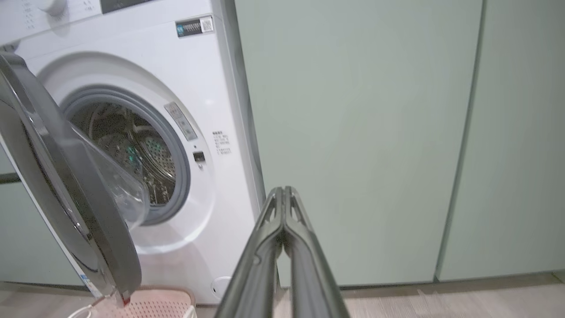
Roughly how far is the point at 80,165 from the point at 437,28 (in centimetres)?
58.2

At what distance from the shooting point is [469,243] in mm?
527

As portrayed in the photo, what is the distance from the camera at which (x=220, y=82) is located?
0.401 metres

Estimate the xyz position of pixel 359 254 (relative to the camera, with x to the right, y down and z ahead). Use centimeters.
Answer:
(19.7, 20.0, 55.8)

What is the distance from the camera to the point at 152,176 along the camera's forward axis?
21.35 inches

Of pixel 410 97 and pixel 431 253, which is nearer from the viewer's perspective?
pixel 410 97

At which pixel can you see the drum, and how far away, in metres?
(132, 164), 0.543 metres

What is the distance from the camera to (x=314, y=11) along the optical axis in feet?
1.173

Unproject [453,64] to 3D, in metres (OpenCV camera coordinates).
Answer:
(0.307, -0.203, 0.377)

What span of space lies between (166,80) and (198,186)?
0.233 metres

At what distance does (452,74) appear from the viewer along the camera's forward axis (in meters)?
0.383

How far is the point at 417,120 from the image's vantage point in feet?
1.378

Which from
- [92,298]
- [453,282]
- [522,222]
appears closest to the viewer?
[522,222]

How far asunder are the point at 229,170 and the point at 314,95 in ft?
0.762

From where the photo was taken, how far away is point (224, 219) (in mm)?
523

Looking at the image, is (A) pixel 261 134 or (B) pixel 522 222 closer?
(A) pixel 261 134

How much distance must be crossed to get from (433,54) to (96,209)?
584mm

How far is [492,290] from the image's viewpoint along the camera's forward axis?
61.7 cm
